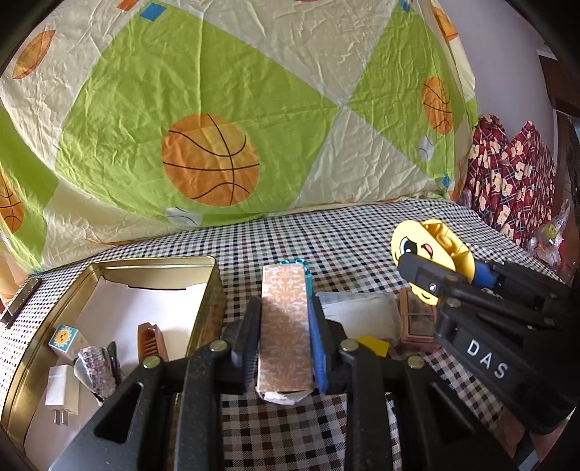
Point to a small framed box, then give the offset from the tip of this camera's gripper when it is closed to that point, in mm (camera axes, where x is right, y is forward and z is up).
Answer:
(416, 319), offset (123, 40, -31)

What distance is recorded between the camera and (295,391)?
82 millimetres

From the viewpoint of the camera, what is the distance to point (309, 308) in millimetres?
110

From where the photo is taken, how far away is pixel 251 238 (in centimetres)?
35.5

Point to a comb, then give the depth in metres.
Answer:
(150,336), 0.167 metres

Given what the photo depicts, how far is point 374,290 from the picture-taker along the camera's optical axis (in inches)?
9.16

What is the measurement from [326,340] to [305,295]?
39 millimetres

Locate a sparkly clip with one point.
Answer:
(95, 366)

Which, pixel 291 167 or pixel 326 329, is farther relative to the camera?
pixel 291 167

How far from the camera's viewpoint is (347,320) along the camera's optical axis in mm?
173

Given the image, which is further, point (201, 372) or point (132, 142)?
point (132, 142)

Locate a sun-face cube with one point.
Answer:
(63, 336)

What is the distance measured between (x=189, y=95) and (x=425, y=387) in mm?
387

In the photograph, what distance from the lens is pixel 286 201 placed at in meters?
0.39

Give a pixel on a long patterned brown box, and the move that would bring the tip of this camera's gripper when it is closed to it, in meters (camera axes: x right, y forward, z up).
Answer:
(284,315), offset (0.001, -0.021, 0.000)

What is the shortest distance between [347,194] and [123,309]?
1.393 feet

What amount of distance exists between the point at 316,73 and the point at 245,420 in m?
0.46

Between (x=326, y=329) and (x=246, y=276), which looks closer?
(x=326, y=329)

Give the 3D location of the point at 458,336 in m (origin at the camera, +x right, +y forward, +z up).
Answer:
(0.065, 0.058, -0.033)

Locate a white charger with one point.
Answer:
[61,391]

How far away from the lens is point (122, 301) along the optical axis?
0.21 meters

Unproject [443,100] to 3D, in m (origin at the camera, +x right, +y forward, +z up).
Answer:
(0.404, 0.355, 0.371)

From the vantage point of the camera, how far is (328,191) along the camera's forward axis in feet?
1.33
